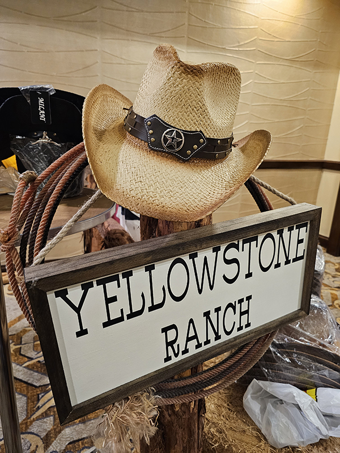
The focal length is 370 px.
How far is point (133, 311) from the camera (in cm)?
55.1
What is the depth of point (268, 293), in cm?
69.1
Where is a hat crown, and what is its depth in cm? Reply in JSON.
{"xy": [190, 93], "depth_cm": 61.0}
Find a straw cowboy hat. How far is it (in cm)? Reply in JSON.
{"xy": [171, 140], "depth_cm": 59.1}
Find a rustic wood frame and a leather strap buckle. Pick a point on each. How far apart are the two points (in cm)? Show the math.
Rustic wood frame: at (154, 255), depth ≈ 54.6 cm
Leather strap buckle: at (176, 139), depth ≈ 59.1 cm
Gap across the image ≈ 18.7 cm
Depth gap = 59.1 - 54.6 = 4.5 cm
Distance = √(gap across the image² + depth gap²) = √(18.7² + 4.5²) = 19.2 cm
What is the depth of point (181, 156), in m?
0.601
